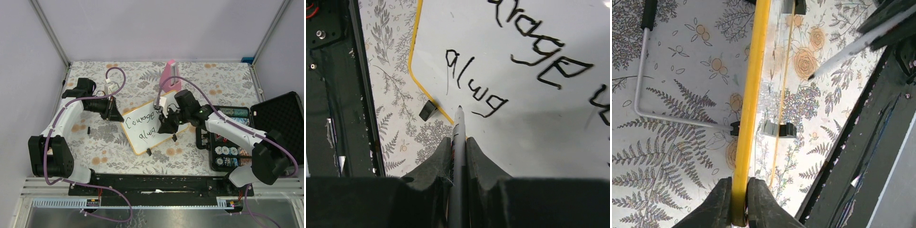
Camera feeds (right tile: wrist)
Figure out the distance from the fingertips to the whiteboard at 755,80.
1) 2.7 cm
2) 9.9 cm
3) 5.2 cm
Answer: 3)
